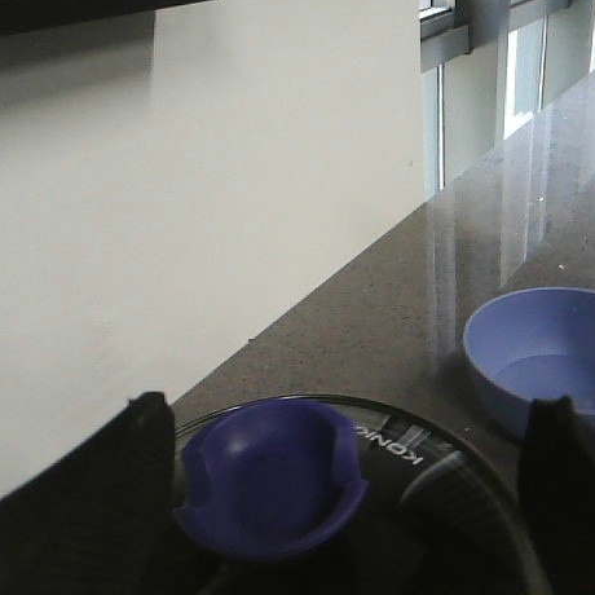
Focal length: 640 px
In this image, is the lighter blue bowl at (593, 348) less than 0.6 m from the tips of the fingers? True or false? true
